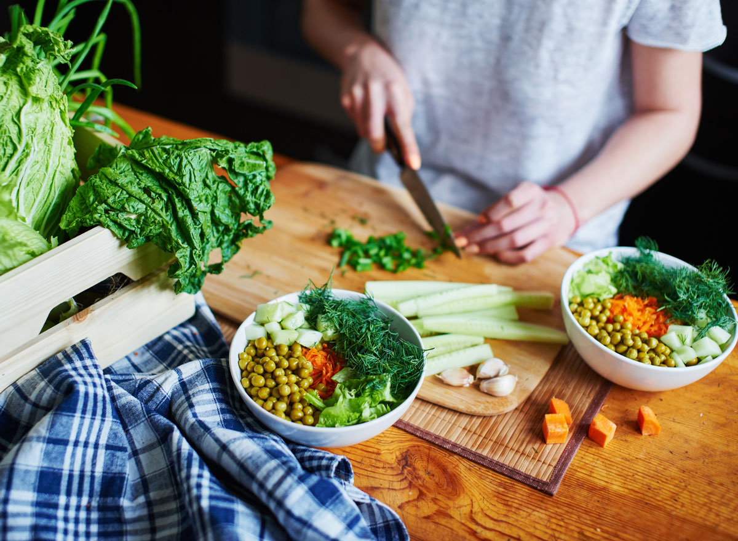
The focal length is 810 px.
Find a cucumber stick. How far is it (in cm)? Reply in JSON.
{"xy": [495, 328], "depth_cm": 75.8}
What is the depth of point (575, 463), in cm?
66.2
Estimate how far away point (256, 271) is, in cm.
83.2
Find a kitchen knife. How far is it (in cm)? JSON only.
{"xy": [420, 192], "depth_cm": 88.2}
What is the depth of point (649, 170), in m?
0.911
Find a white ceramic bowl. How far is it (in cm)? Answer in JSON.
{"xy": [316, 431], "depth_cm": 61.7}
